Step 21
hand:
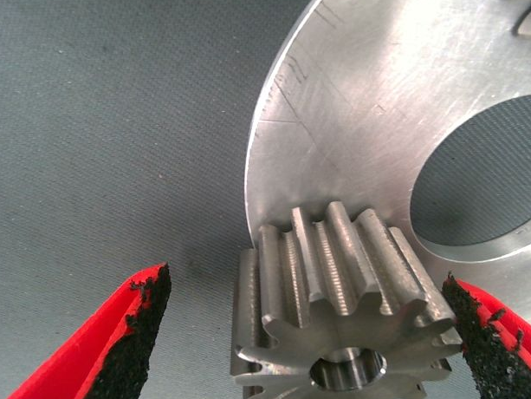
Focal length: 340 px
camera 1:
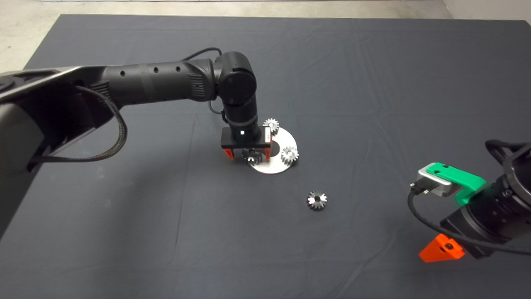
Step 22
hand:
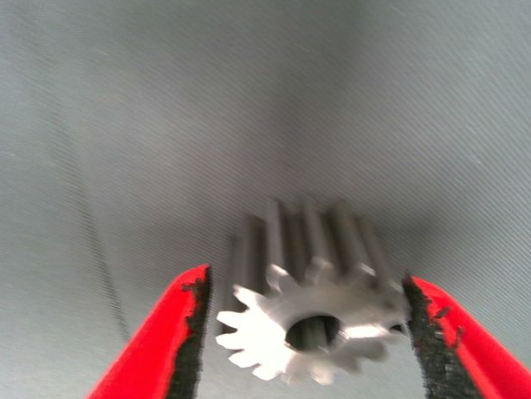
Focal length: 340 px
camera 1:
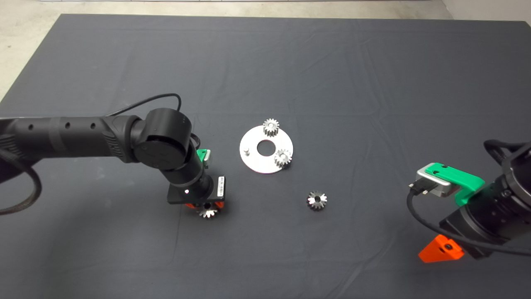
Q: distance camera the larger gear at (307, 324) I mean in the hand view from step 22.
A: 8.6 cm
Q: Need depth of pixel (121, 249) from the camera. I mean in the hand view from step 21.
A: 10.4 cm
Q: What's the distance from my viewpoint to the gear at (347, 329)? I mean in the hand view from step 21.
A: 6.8 cm
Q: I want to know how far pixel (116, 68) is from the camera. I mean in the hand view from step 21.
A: 7.7 cm
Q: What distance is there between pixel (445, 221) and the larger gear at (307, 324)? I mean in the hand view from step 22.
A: 5.7 cm
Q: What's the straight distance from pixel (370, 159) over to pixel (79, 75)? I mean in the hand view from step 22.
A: 7.5 cm
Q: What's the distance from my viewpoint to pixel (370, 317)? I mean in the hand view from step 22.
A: 7.9 cm
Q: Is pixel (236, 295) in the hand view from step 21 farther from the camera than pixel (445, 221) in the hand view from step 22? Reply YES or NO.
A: NO
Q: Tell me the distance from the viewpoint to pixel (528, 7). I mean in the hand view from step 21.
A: 6.8 cm
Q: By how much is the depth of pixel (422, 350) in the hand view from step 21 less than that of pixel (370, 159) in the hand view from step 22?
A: 2.1 cm
